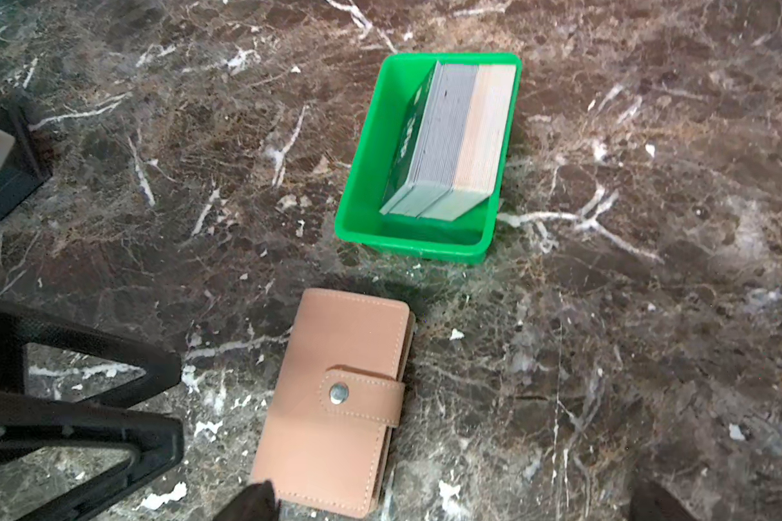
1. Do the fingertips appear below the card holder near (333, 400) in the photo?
yes
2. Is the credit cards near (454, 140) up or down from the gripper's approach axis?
up
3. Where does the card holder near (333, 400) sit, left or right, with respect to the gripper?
left
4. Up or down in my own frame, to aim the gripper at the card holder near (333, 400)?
down
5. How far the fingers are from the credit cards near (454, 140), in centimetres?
20.0 cm
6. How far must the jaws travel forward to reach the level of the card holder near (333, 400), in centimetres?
11.0 cm
